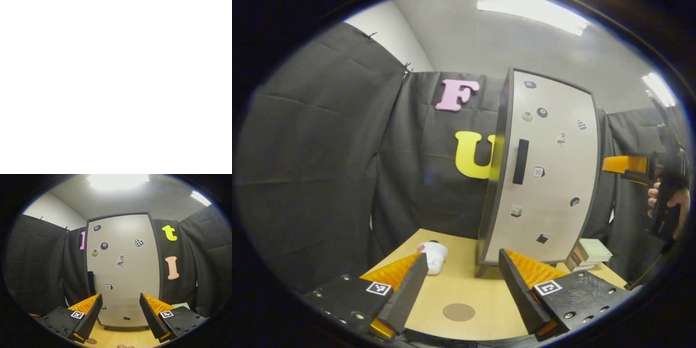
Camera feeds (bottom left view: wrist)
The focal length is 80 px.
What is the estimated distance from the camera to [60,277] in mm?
973

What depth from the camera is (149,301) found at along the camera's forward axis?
0.354ft

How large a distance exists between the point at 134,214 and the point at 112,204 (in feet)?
6.445

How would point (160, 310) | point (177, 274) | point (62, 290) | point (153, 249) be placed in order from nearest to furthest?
point (160, 310) → point (153, 249) → point (177, 274) → point (62, 290)

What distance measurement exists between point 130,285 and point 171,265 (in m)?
0.766

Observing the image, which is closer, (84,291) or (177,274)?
(177,274)

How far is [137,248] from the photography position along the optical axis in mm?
351

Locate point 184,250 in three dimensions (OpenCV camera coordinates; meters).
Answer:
(0.938, -0.180, 0.752)

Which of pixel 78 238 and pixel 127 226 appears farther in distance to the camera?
pixel 78 238

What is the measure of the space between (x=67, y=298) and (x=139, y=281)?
48.18 inches

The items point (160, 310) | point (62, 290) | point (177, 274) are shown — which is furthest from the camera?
point (62, 290)

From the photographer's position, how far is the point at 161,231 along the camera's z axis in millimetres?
920

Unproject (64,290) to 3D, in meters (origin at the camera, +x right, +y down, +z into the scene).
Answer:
(-0.841, 0.531, 0.956)

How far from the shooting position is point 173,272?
762 millimetres

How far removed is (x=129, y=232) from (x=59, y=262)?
1159 millimetres

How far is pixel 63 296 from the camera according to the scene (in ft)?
3.012

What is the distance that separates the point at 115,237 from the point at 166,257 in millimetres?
782

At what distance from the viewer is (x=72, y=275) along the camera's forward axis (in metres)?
0.981

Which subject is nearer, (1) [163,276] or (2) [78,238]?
(1) [163,276]

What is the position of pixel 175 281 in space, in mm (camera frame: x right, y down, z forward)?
(748, 296, 727)

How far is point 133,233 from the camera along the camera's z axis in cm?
36.0

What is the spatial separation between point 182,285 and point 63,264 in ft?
5.666

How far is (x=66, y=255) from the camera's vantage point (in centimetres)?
102.5
